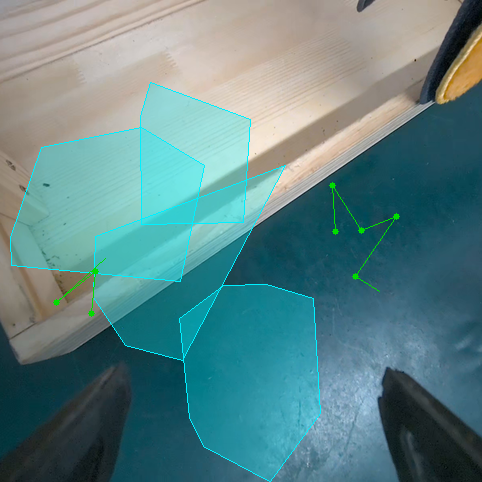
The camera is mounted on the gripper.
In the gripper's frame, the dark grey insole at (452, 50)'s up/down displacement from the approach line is 4.2 inches up.
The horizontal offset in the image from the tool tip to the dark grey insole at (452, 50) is 5.2 inches right.
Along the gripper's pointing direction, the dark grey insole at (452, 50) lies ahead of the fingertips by 5.9 inches.
